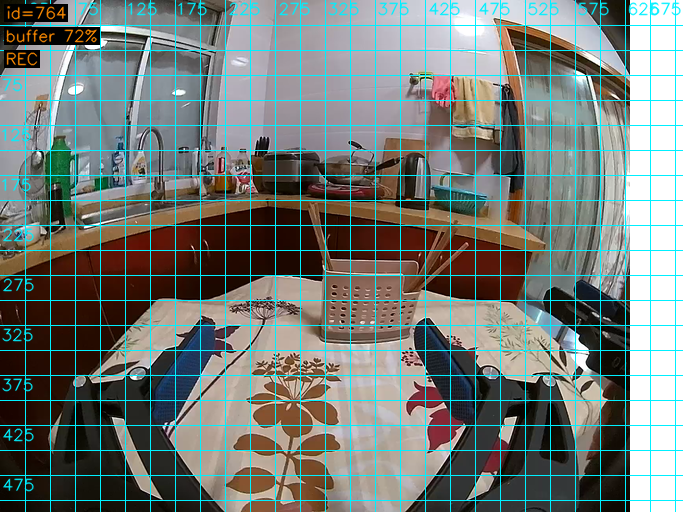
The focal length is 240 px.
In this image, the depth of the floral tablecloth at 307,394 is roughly 31 cm.
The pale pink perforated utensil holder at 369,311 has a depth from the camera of 41 cm.
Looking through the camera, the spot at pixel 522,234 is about 61 cm away.
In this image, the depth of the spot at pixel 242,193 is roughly 117 cm.
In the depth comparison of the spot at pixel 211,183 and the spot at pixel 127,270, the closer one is the spot at pixel 127,270.
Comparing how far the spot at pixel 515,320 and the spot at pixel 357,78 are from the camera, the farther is the spot at pixel 357,78.
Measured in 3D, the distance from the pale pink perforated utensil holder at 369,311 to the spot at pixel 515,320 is 44 cm.
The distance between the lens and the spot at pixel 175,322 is 44 cm.
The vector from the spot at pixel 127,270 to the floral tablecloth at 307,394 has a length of 62 cm.
